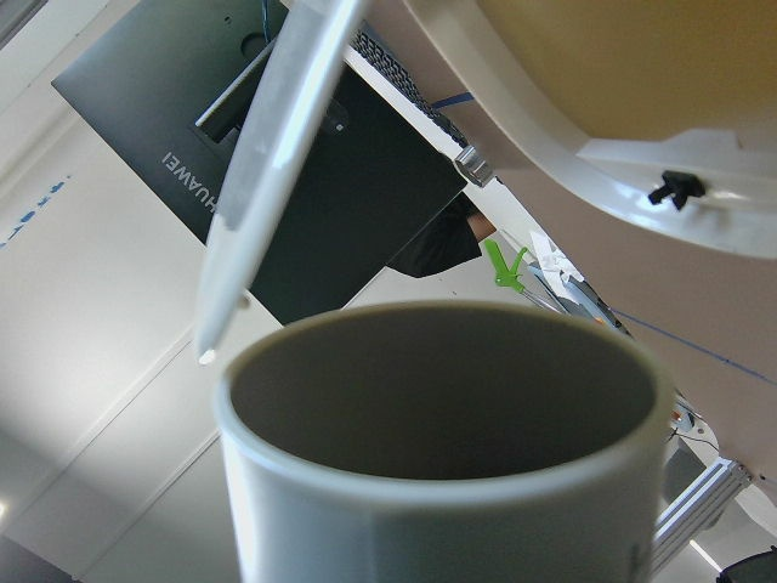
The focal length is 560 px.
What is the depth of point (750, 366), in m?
0.596
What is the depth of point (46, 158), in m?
2.095
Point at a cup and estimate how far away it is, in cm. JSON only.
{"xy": [425, 442], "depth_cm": 15.3}
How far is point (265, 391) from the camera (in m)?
0.127
